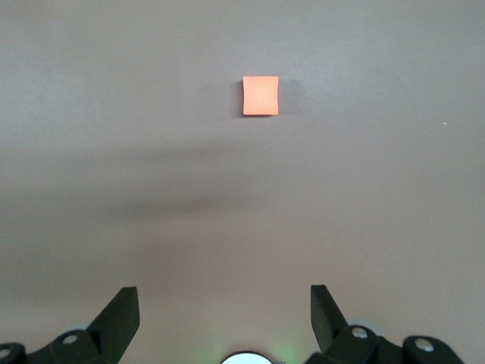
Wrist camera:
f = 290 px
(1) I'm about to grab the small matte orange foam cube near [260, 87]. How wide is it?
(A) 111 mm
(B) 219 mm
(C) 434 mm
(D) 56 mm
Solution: (D)
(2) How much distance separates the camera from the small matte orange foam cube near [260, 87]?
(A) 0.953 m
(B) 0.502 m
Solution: (B)
